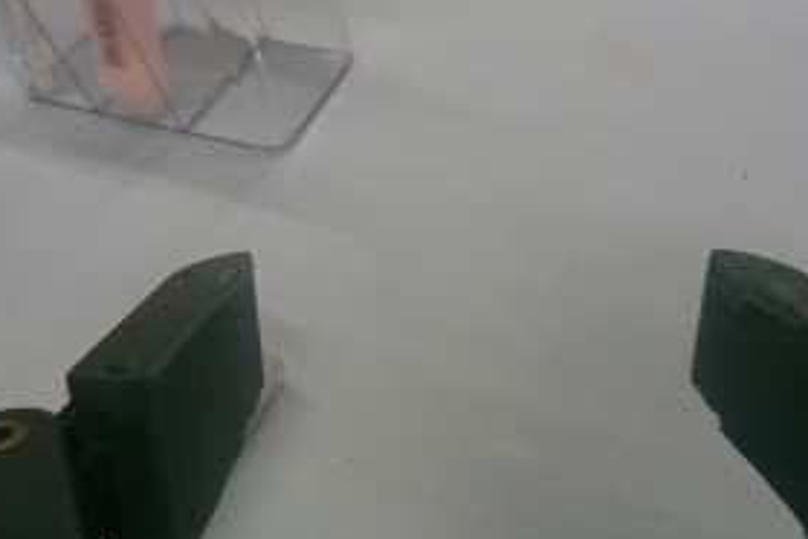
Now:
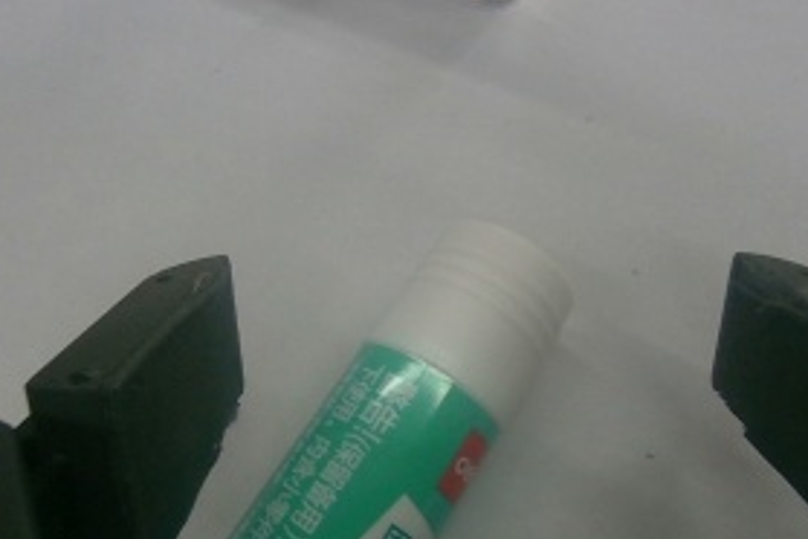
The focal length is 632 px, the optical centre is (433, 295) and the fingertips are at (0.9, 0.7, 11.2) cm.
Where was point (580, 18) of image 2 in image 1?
[338, 157]
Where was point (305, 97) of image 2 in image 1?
[140, 235]
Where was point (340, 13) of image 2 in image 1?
[170, 171]
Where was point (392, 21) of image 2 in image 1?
[206, 174]
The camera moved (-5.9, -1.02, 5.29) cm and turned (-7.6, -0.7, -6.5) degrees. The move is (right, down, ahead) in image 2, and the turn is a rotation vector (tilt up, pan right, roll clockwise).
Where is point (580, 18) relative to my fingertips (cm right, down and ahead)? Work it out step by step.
In image 1: (338, 157)
Lens distortion: small
With the camera's turn undone = (338, 157) rotated by (7.6, 0.7, 6.5) degrees = (364, 56)
Disparity in x = 364 − 580 = -216 px
Pixels from centre = 364 − 433 = -69 px
Depth = (focal length × move right − pixels from centre × move ahead) ÷ disparity = (632 × (-5.9) − (-69) × 5.29) ÷ (-216) = (-3728.8 − (-365.01)) ÷ (-216) = -3363.79 ÷ (-216) = 15.6 cm
Right of the camera = (x − centre x) × depth ÷ focal length = (580 − 433) × 15.6 ÷ 632 = 3.6 cm
Down from the camera = (y − centre y) × depth ÷ focal length = (18 − 295) × 15.6 ÷ 632 = -6.8 cm
Offset = (right, down, depth) − fingertips = (3.6, -6.8, 15.6) − (0.9, 0.7, 11.2) = (2.7, -7.5, 4.4) cm
Between the fingers? no
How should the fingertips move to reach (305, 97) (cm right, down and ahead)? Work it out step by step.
In image 1: (140, 235)
Lens distortion: small
With the camera's turn undone = (140, 235) rotated by (7.6, 0.7, 6.5) degrees = (156, 116)
Disparity in x = 156 − 305 = -149 px
Pixels from centre = 156 − 433 = -277 px
Depth = (focal length × move right − pixels from centre × move ahead) ÷ disparity = (632 × (-5.9) − (-277) × 5.29) ÷ (-149) = (-3728.8 − (-1465.33)) ÷ (-149) = -2263.47 ÷ (-149) = 15.2 cm
Right of the camera = (x − centre x) × depth ÷ focal length = (305 − 433) × 15.2 ÷ 632 = -3.1 cm
Down from the camera = (y − centre y) × depth ÷ focal length = (97 − 295) × 15.2 ÷ 632 = -4.8 cm
Offset = (right, down, depth) − fingertips = (-3.1, -4.8, 15.2) − (0.9, 0.7, 11.2) = (-4.0, -5.5, 4.0) cm
Between the fingers? no
